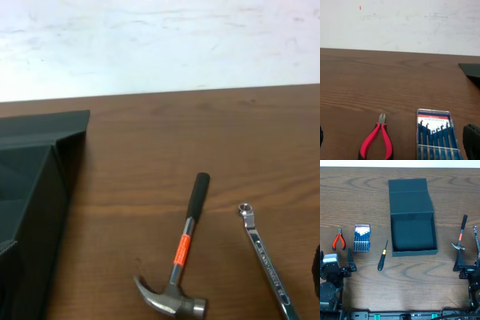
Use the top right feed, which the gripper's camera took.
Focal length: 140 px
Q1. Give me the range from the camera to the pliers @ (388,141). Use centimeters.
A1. Around 25.1 cm.

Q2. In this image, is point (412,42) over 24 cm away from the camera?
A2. yes

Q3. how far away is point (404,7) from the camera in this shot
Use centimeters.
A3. 51.1 cm from the camera.

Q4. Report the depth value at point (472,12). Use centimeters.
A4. Depth: 50.1 cm.

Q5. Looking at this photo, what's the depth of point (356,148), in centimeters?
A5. Close to 24.8 cm.

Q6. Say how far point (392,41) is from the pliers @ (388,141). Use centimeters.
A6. Approximately 42.5 cm.

